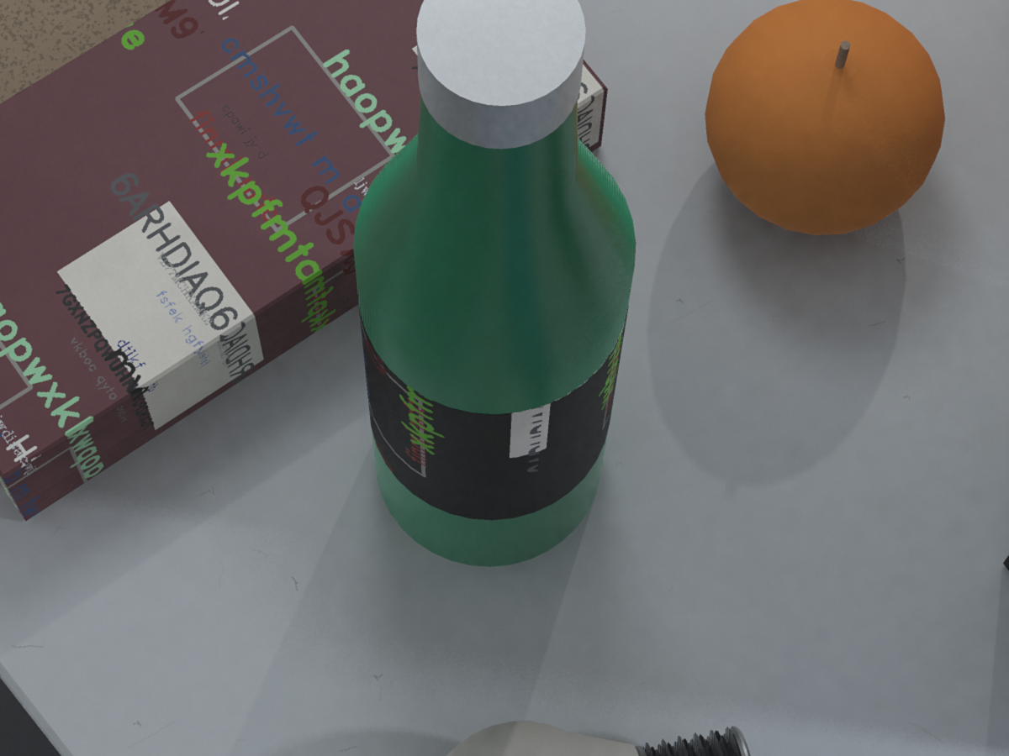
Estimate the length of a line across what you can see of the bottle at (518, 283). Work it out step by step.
Real size ≈ 5.8 cm
Edge pixels: (356, 283), (631, 283)
Size in the image = 631 - 356 = 275 px
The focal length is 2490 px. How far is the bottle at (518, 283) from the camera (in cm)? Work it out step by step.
Depth = focal length * real size / size in the image = 2490 * 5.8 / 275 = 52.5 cm
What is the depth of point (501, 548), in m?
0.632
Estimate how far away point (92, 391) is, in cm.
62.3
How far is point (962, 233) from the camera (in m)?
0.682
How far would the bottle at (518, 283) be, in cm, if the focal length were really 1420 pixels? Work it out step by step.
Depth = focal length * real size / size in the image = 1420 * 5.8 / 275 = 29.9 cm
